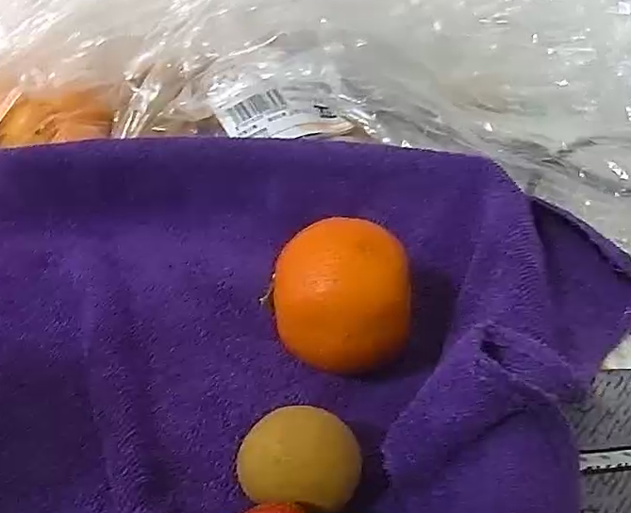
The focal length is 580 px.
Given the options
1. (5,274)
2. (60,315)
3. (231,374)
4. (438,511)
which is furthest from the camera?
(5,274)

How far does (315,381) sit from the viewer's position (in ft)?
0.518

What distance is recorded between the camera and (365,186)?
0.195m

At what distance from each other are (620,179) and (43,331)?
24.6cm

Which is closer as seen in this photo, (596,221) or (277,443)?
(277,443)

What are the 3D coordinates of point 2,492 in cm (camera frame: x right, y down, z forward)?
(-8.5, 6.0, 13.1)

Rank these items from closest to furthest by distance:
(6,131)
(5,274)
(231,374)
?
(231,374)
(5,274)
(6,131)

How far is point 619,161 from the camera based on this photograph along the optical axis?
24.8 cm

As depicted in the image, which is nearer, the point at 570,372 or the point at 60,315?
the point at 570,372

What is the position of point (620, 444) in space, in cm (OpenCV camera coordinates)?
(8.7, 4.8, 14.2)

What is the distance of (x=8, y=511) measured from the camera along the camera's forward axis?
0.126m

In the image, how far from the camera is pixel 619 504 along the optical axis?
128 millimetres

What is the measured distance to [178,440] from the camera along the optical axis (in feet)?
0.472

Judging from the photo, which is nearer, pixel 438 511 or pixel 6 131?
pixel 438 511

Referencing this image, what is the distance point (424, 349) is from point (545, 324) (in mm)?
39

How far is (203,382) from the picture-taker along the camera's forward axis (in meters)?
0.160

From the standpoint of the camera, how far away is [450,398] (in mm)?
119

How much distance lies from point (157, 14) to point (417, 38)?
129mm

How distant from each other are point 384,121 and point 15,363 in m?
0.162

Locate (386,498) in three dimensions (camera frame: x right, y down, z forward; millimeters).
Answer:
(17, 55, 126)

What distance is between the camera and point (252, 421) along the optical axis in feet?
0.486

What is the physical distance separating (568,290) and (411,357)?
0.203 ft

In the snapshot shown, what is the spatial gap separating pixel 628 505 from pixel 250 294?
0.429 feet
